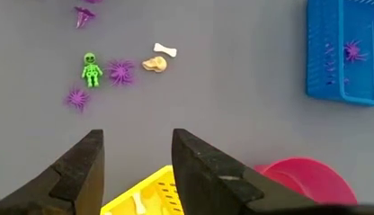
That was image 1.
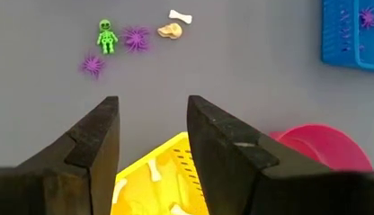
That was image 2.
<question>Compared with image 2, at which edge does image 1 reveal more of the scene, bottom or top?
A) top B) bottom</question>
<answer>A</answer>
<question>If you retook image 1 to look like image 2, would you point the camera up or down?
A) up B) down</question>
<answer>B</answer>
